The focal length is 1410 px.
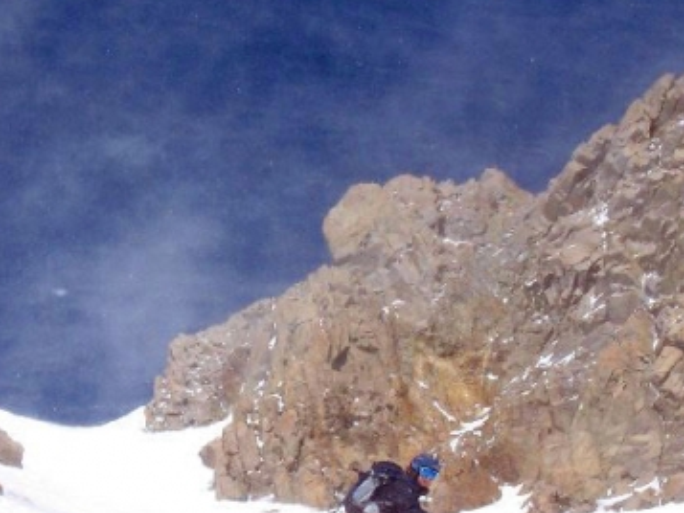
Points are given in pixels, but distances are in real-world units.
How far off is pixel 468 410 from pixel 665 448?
63.9ft

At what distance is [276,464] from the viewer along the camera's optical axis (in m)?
77.5

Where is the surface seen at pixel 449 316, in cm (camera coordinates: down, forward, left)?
(344, 8046, -604)

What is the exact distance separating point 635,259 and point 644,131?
32.5ft

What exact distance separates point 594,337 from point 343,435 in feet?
52.6

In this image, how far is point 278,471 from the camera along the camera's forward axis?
77.1m

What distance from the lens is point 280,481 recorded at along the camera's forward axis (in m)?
76.5

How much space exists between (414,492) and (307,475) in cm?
4984

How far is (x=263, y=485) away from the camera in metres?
78.2

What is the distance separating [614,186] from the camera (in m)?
75.5

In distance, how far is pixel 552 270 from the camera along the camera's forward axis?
244 feet

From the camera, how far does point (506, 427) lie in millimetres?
68255

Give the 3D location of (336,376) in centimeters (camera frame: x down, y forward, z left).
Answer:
(669, 7884, 33)

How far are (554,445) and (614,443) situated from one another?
151 inches

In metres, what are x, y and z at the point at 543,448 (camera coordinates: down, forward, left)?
(8.80, 64.86, -9.15)

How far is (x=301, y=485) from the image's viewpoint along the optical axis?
7525 centimetres

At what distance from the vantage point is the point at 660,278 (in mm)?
66113
